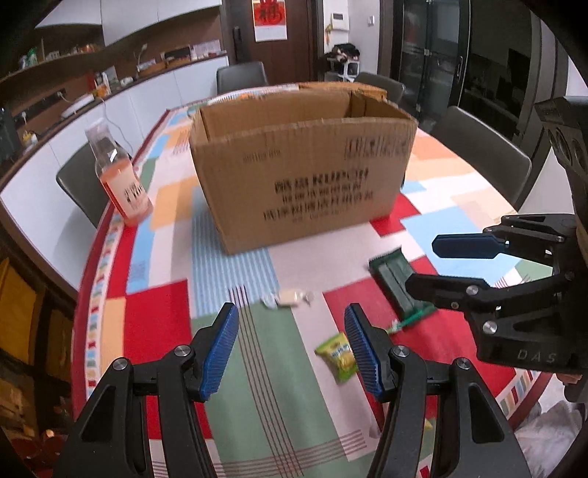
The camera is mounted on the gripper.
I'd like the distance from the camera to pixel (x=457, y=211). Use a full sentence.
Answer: The z-distance from the camera to pixel (x=457, y=211) is 31.9cm.
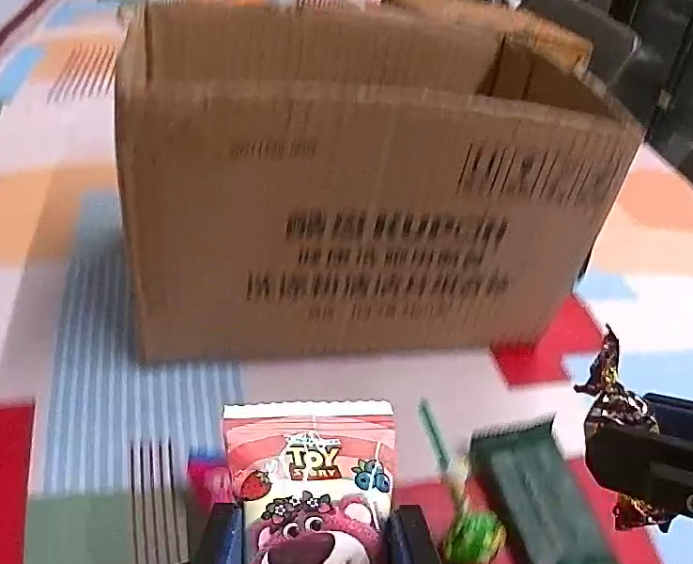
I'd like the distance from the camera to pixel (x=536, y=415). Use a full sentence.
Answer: The z-distance from the camera to pixel (x=536, y=415) is 30.3cm.
